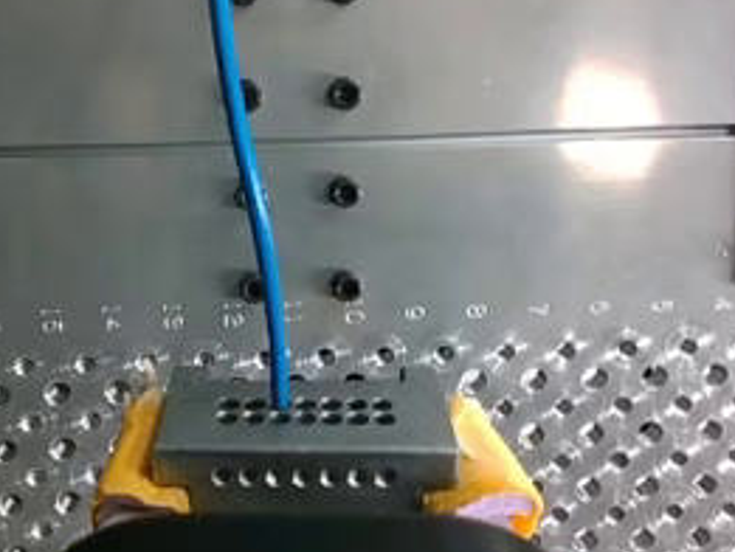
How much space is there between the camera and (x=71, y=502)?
0.29 m

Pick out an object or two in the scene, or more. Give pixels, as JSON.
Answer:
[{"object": "grey connector", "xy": [305, 429]}]

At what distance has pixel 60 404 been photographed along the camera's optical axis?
0.912 ft

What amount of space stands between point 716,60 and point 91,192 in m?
0.20

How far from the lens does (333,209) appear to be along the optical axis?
272mm

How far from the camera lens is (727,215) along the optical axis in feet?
0.93

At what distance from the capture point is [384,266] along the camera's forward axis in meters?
0.28

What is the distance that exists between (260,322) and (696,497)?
0.537ft

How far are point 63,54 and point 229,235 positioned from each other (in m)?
0.07

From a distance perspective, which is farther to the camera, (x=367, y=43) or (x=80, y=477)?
(x=80, y=477)

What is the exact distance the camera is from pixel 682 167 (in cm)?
27.8

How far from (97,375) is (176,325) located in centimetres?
3.2

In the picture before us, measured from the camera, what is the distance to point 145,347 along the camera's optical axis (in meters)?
0.28

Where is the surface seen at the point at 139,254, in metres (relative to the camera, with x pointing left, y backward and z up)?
(0.074, -0.269, 0.007)

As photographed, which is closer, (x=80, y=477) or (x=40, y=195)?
(x=40, y=195)

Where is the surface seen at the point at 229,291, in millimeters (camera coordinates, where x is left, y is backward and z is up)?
(45, -274, -5)

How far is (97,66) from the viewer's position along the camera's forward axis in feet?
0.84
